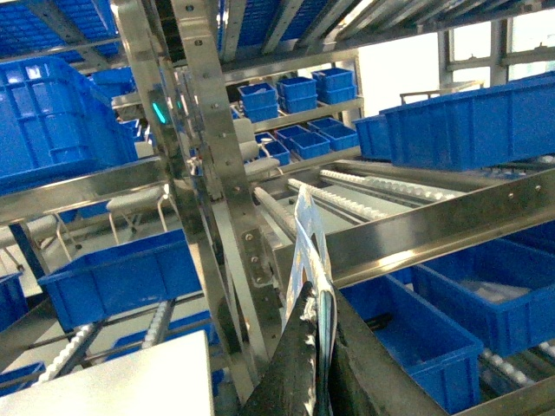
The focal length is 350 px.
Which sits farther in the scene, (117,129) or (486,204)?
(117,129)

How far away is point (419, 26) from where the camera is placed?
4.377ft

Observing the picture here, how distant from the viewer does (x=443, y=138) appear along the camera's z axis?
80.1cm

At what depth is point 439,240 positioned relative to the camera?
623 mm

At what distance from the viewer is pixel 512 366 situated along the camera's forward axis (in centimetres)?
91.0

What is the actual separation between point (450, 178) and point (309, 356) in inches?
32.79

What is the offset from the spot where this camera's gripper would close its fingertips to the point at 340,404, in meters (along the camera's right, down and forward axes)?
(0.004, 0.020, -0.023)

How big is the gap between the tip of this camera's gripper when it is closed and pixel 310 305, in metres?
0.019

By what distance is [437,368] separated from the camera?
765 mm

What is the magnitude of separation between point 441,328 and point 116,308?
3.128 ft

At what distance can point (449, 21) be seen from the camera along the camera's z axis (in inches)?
54.04

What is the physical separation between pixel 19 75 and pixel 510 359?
1.262 meters

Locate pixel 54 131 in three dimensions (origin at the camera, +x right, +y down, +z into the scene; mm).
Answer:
(-350, -127, 529)

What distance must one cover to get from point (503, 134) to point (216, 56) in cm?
63.9

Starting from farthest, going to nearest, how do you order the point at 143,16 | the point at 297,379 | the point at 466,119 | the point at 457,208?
1. the point at 466,119
2. the point at 457,208
3. the point at 143,16
4. the point at 297,379

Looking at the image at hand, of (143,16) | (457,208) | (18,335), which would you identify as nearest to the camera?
(143,16)

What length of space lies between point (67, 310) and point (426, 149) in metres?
1.126

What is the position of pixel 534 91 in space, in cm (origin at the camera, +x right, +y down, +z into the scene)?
(54.8, -27.0, 75.8)

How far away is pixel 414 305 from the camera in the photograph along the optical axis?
106.0 centimetres

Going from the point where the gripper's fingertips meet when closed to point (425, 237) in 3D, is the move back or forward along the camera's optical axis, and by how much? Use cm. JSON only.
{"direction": "forward", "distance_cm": 51.3}

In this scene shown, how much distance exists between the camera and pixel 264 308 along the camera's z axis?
731 millimetres

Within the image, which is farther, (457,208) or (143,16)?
(457,208)

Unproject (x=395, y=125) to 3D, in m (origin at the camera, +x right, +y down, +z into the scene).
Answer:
(0.307, -0.249, 0.971)

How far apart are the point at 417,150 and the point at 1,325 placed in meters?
1.391

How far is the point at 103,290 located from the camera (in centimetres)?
105.9

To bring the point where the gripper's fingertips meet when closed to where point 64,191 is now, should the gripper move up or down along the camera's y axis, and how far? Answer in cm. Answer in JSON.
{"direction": "up", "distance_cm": 5.7}

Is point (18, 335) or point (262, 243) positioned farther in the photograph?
point (18, 335)
